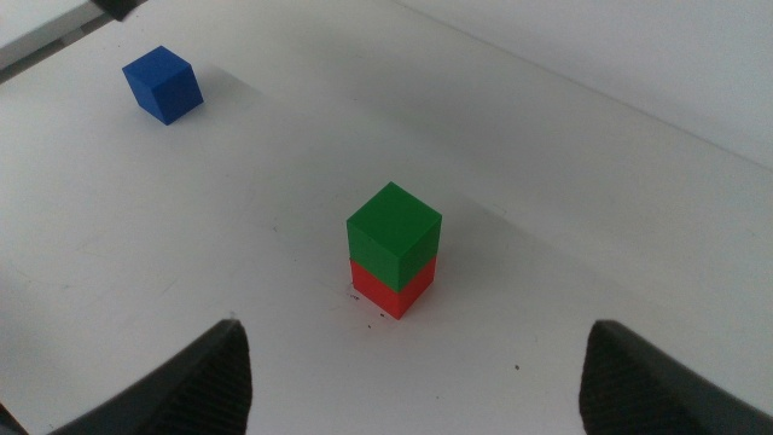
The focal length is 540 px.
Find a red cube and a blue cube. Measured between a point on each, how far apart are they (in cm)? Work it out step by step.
Red cube: at (389, 290), depth ≈ 42.6 cm
Blue cube: at (163, 85), depth ≈ 55.5 cm
Difference in the image plane ≈ 29.6 cm
Depth difference = 55.5 − 42.6 = 12.9 cm
Total distance = √(difference in the image plane² + depth difference²) = √(29.6² + 12.9²) = 32.3 cm
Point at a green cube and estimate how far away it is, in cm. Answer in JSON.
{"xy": [393, 227], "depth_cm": 38.7}
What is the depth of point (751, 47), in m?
0.503
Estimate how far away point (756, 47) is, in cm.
50.0
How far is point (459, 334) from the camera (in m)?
0.452
